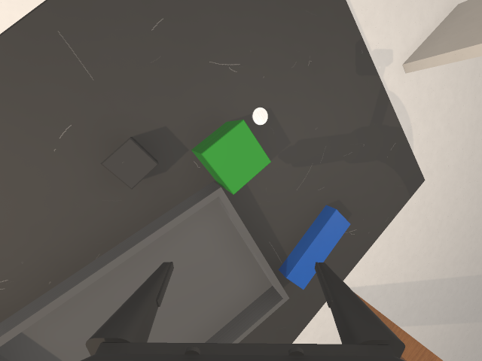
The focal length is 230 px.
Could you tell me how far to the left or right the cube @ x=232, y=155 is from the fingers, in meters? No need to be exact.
Left 0.01 m
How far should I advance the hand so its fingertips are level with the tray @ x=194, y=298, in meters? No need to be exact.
Approx. 0.10 m
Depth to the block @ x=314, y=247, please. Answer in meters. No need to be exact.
Approx. 0.32 m
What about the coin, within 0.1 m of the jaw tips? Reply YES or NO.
NO
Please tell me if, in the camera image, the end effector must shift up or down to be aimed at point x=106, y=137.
Up
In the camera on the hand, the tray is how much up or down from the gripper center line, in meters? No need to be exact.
Down 0.16 m
